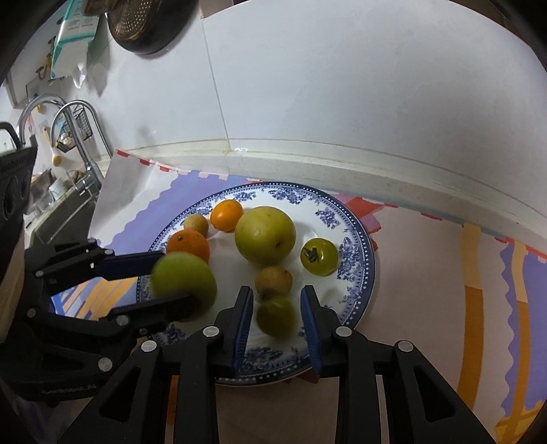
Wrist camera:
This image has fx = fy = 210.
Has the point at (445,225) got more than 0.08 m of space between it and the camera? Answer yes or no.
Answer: Yes.
